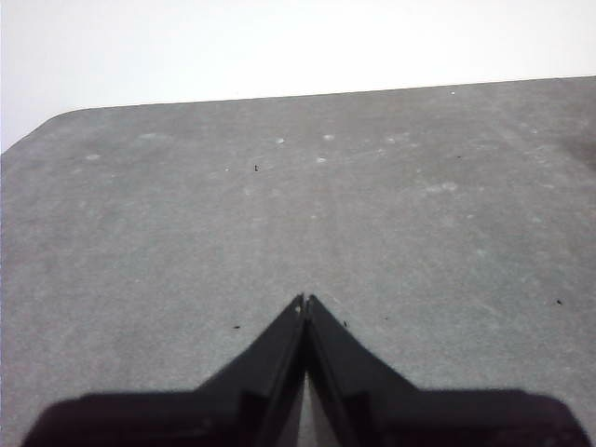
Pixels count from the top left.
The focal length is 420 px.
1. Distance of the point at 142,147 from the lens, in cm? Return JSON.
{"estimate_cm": 54.0}
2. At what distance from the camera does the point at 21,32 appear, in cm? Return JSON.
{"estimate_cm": 62.8}
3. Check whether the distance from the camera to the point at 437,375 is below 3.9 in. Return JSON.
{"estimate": false}
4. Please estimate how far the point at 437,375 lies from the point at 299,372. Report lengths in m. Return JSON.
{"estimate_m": 0.153}
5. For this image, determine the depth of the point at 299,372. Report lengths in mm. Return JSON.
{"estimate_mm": 111}
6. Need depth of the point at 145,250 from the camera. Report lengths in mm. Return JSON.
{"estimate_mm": 347}
